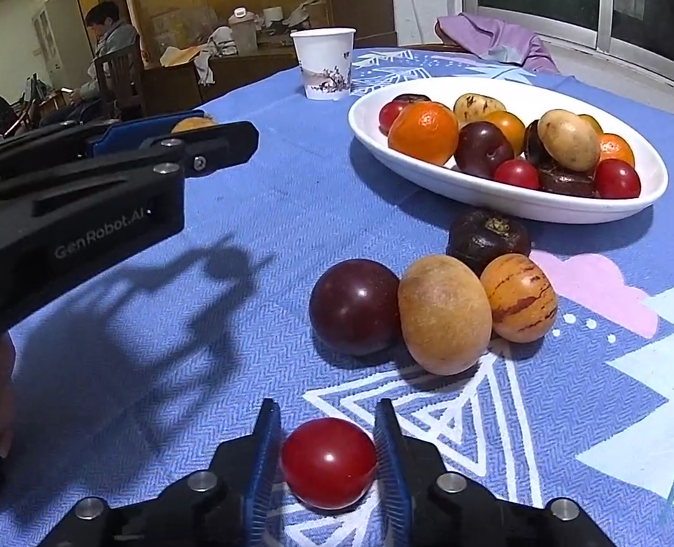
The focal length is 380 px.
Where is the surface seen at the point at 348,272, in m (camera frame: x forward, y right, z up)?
(0.146, 0.004, 0.000)

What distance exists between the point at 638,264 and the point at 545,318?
0.118 m

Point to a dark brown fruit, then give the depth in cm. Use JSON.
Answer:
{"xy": [488, 242], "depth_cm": 17.6}

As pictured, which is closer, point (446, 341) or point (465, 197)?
point (446, 341)

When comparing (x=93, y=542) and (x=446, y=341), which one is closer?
(x=93, y=542)

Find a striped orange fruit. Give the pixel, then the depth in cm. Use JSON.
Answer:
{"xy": [518, 297], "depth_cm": 13.4}

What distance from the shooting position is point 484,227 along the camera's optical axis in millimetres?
184

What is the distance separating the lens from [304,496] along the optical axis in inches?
4.09

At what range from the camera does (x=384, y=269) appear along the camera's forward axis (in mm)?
148

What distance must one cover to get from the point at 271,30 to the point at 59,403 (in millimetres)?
1715

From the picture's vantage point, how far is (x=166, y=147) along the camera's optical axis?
105mm

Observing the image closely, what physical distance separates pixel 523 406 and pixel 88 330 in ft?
0.732

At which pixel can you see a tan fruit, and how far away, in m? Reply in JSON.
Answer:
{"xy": [443, 321], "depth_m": 0.124}

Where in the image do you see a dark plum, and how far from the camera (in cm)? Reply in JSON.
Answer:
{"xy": [354, 306], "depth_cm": 13.7}

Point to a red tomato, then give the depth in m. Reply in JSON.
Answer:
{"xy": [327, 464], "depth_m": 0.101}

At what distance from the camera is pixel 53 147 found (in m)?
0.117

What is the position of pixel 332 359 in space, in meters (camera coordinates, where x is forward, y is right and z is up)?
(0.159, -0.002, -0.036)

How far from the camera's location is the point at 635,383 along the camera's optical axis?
129 millimetres

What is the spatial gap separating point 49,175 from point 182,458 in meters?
0.112

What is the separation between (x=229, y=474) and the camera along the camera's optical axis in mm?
80

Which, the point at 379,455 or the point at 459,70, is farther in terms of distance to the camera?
the point at 459,70

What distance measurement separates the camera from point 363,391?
0.479ft
